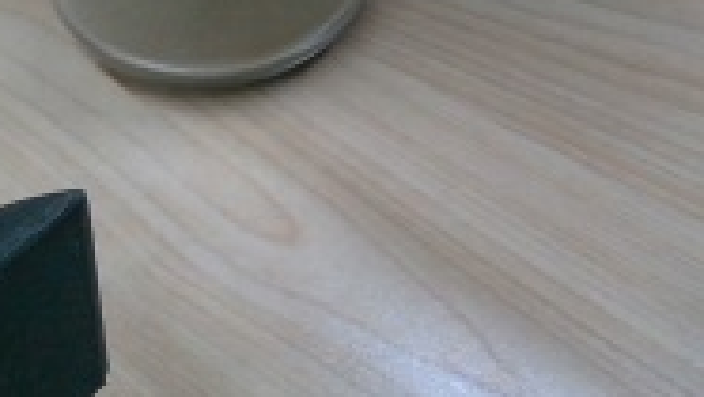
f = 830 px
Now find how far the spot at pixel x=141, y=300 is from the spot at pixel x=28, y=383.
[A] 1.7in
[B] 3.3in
[A] 1.7in
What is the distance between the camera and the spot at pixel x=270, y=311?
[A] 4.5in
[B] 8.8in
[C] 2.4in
[A] 4.5in
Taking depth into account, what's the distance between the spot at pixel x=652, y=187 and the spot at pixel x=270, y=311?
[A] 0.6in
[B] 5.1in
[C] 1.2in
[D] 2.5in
[D] 2.5in
